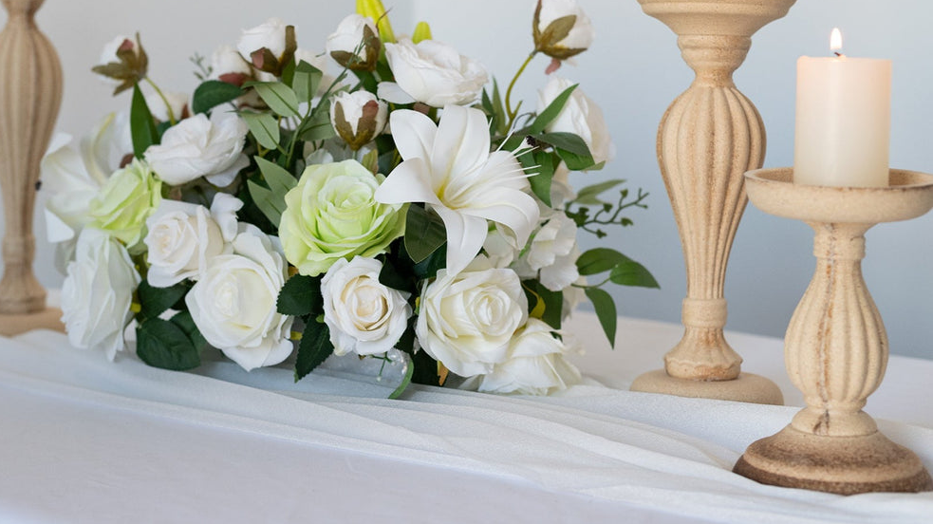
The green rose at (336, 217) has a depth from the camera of 4.0 ft.
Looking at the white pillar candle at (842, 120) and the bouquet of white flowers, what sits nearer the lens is the white pillar candle.
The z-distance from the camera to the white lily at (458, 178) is 4.0 ft.
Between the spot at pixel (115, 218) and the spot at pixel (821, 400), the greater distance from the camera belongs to the spot at pixel (115, 218).
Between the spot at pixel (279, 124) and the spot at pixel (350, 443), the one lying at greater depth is the spot at pixel (279, 124).
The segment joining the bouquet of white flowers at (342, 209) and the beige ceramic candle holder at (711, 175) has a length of 0.9 ft.
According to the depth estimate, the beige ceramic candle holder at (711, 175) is 4.1 ft from the camera.
